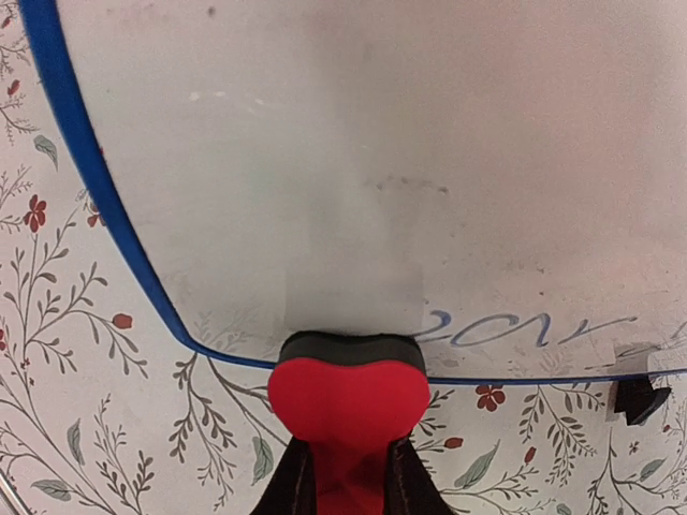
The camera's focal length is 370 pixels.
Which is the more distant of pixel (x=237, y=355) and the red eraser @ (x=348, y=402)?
Pixel (x=237, y=355) is further away.
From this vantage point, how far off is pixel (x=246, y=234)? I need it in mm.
Its depth is about 61 mm.
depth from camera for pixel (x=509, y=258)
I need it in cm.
6.2 cm, roughly.
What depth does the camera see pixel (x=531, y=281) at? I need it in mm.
Estimated at 68 mm.
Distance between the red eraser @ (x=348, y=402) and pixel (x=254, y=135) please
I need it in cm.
approx 6.1 cm
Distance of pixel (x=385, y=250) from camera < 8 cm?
Yes.
